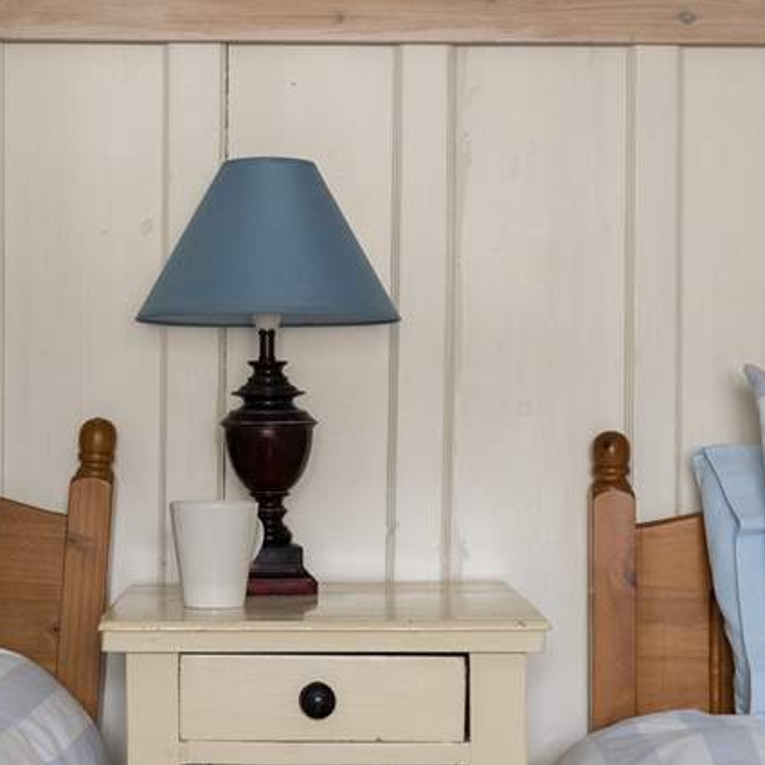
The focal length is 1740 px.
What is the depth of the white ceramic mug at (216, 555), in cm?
185.1
